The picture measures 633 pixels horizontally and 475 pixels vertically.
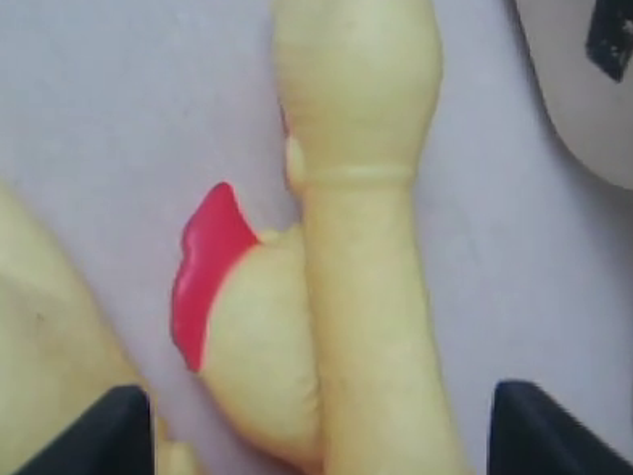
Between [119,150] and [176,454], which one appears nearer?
[176,454]

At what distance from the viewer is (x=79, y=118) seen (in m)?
0.193

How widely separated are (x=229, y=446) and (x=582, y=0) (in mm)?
151

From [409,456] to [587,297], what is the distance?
0.126 metres

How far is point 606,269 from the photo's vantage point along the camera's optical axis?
267mm

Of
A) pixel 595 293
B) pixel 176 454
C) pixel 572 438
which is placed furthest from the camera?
pixel 595 293

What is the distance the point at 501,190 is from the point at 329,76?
0.330 ft

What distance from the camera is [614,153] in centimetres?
23.0

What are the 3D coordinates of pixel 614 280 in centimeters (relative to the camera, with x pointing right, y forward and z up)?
(10.1, 26.9, -1.5)

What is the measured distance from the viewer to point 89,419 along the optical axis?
104mm

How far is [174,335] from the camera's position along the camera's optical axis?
0.184m

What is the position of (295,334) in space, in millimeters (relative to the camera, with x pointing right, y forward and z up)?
(-5, 184, -22)

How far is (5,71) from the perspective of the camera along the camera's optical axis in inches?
7.29

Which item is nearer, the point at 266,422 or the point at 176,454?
the point at 176,454

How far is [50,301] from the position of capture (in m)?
0.157

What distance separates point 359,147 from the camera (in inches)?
6.58

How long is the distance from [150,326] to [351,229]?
65mm

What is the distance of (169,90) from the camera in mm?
201

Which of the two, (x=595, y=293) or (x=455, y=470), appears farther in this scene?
(x=595, y=293)

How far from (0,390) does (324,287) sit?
0.233ft

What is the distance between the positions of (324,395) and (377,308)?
0.025 meters

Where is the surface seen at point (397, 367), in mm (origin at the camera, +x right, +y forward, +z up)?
(17, 168, -28)

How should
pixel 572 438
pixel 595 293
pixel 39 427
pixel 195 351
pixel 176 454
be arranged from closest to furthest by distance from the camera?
pixel 572 438, pixel 39 427, pixel 176 454, pixel 195 351, pixel 595 293
